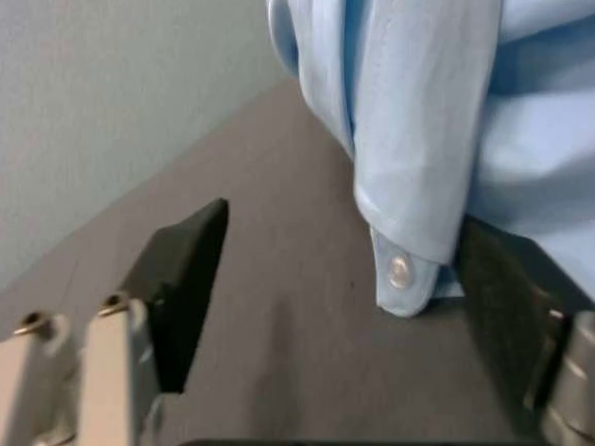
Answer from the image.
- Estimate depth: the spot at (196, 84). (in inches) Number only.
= 19.6
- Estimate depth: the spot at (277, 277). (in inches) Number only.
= 7.2
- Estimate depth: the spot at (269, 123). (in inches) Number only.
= 14.8
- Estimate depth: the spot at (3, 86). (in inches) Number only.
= 17.1
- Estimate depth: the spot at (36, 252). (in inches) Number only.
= 19.4
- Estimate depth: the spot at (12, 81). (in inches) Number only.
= 17.1
